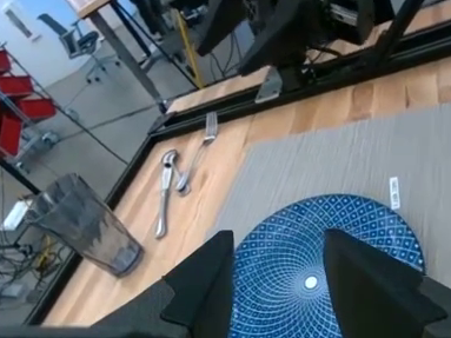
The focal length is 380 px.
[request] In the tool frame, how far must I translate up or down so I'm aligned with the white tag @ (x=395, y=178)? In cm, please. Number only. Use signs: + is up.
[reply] -9.4
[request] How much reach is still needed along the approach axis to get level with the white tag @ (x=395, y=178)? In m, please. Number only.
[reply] 0.323
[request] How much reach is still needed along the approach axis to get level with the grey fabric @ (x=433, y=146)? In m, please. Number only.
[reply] 0.339
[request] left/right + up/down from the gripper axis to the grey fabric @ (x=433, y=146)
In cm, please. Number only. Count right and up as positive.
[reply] (21.2, -6.0)
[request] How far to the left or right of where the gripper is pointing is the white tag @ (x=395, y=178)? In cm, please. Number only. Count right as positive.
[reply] 16.5
